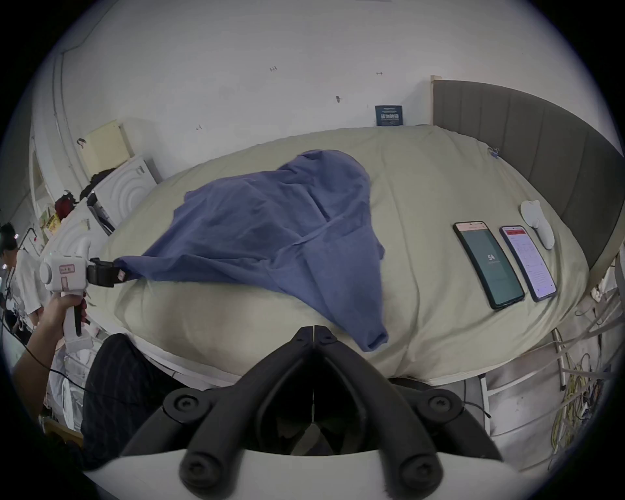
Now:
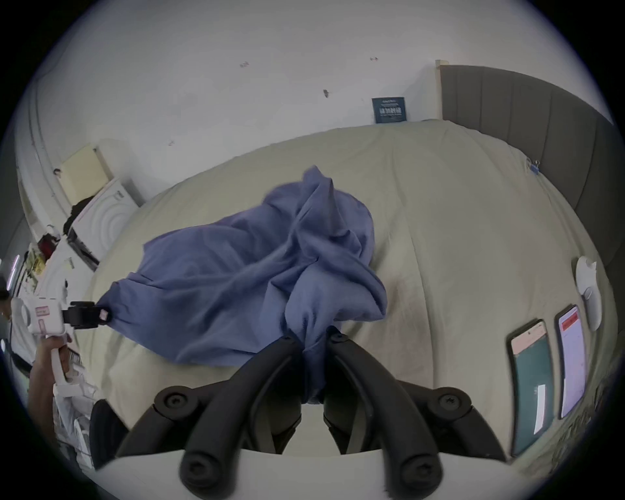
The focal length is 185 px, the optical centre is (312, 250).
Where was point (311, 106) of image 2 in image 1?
[324, 108]
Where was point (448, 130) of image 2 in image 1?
[433, 131]
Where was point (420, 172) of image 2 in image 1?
[400, 153]
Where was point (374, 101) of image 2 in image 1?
[377, 107]
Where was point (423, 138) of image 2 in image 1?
[409, 136]
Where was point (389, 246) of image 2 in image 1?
[375, 183]
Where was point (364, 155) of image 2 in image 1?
[364, 144]
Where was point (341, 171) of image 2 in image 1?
[347, 152]
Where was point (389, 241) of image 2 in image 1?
[375, 181]
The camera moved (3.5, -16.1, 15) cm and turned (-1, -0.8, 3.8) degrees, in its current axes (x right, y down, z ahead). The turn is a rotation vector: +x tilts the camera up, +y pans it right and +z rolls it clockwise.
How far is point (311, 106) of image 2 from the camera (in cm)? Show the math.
In image 1: (324, 108)
Lens distortion: too large to triangulate
Depth by eye: about 73.9 cm
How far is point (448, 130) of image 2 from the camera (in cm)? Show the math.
In image 1: (433, 131)
Lens distortion: too large to triangulate
Depth by eye: about 45.8 cm
